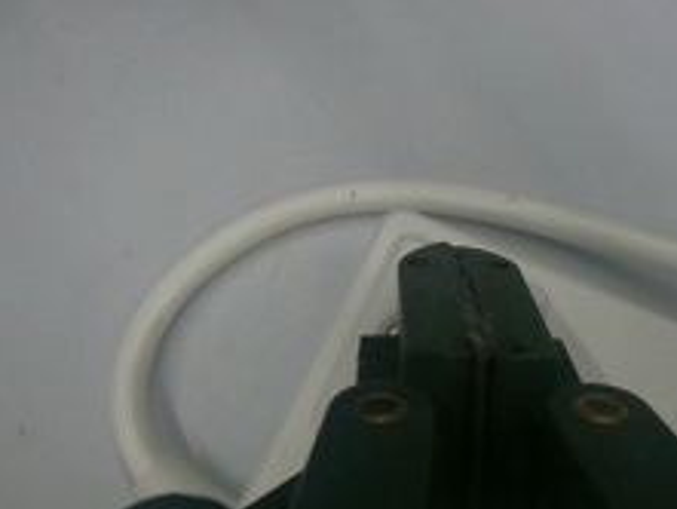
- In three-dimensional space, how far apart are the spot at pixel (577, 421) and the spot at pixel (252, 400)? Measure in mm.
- A string stretched from the spot at pixel (577, 421) to the spot at pixel (252, 400) would measure 83 mm.
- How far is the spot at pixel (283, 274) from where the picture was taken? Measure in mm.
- The spot at pixel (283, 274) sits 143 mm from the camera.
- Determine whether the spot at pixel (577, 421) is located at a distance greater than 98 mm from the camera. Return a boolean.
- False
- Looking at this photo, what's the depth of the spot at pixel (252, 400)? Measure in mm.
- The estimated depth of the spot at pixel (252, 400) from the camera is 136 mm.
